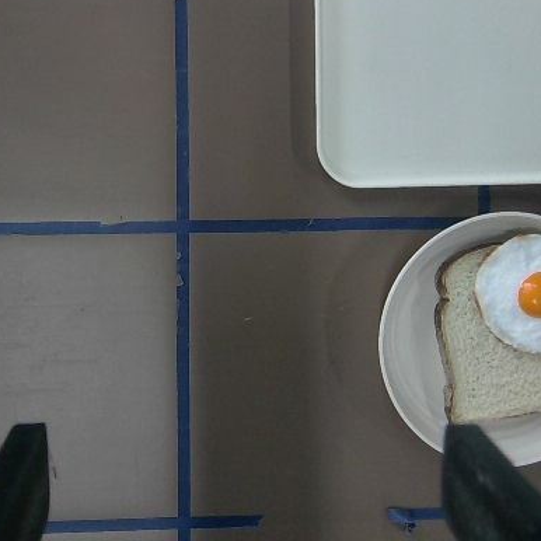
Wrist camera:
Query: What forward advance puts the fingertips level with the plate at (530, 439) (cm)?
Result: around 33.4 centimeters
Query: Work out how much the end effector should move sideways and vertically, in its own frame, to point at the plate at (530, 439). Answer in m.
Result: 0.252 meters right, then 0.163 meters down
